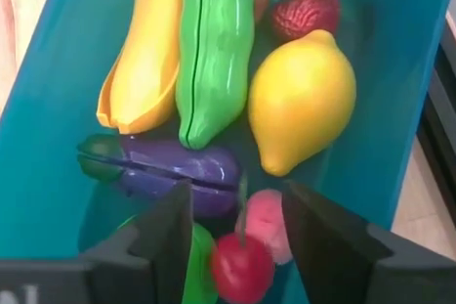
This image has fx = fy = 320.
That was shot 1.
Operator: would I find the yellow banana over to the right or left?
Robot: left
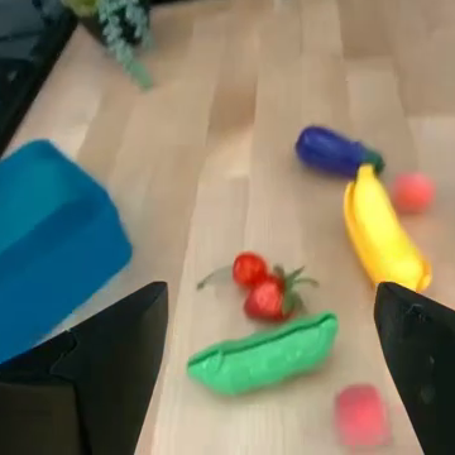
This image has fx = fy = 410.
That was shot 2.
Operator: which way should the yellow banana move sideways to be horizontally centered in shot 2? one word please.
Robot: left
